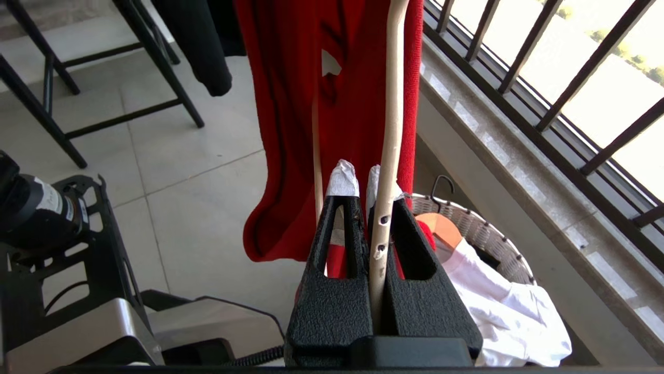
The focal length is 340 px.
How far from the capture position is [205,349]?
0.61 m

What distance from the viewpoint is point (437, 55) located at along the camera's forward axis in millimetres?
950

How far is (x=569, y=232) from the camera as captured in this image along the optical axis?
685 mm

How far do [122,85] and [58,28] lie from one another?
251mm

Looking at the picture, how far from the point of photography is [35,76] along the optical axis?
1.19 m

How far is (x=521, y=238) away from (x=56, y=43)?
1585mm

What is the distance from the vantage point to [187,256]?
959 mm

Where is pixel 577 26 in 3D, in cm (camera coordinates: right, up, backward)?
(47.1, 31.3, -64.6)

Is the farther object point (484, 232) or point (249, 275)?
point (249, 275)

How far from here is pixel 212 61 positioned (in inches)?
19.43

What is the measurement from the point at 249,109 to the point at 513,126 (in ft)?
2.90

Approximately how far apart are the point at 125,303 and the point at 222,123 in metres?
0.88

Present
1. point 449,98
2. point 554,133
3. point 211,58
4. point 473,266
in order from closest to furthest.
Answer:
1. point 211,58
2. point 473,266
3. point 554,133
4. point 449,98

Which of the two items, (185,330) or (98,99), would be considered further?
(98,99)

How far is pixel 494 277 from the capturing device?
0.56m

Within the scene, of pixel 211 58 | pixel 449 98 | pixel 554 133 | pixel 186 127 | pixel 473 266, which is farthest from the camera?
pixel 186 127

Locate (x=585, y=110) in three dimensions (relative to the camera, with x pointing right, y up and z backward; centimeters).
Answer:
(52.5, 16.2, -69.6)

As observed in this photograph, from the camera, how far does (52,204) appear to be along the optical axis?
0.44m

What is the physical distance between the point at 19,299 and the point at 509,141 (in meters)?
0.95

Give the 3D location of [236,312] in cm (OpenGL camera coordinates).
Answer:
(-18.7, -23.8, -64.1)

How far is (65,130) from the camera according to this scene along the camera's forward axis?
1.20m

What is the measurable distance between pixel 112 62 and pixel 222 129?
2.094 feet

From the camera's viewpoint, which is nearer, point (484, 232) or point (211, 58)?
point (211, 58)
